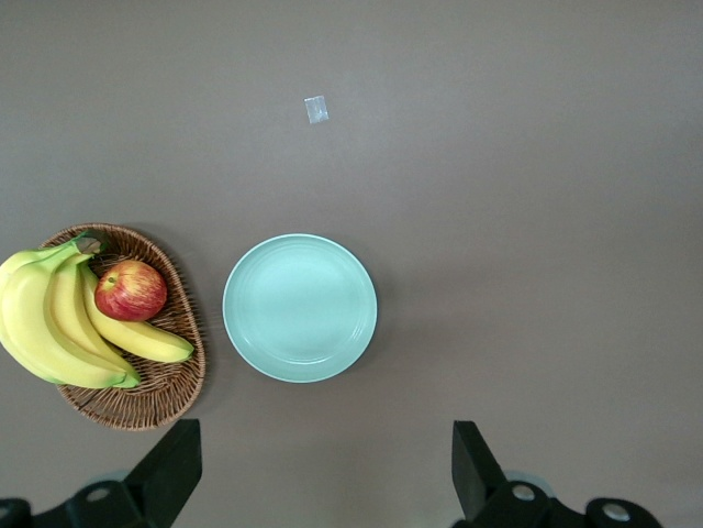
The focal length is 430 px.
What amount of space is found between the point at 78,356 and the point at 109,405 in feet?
0.416

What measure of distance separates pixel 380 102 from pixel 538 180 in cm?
22.3

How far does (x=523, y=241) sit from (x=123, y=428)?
1.930ft

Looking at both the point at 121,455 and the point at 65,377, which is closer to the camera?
the point at 65,377

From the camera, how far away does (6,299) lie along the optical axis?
453 mm

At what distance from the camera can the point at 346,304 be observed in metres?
0.563

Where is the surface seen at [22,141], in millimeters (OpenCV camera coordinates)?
(-418, -160, 531)

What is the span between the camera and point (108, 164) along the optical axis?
53.5 centimetres

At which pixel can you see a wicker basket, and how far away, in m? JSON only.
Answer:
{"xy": [143, 400], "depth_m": 0.581}

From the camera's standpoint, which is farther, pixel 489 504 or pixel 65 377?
pixel 65 377

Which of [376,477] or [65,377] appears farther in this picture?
[376,477]

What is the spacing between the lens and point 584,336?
22.75 inches

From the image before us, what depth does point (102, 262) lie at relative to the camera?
0.546 meters

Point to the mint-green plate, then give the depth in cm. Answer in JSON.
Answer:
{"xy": [300, 308], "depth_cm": 56.5}

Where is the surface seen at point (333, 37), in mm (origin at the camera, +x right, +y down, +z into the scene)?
(-26, -277, 509)

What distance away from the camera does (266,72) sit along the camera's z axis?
516 mm

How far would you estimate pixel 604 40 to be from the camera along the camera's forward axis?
1.671ft

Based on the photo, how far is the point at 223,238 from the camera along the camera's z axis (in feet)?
1.813

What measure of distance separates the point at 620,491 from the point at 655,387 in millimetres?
165
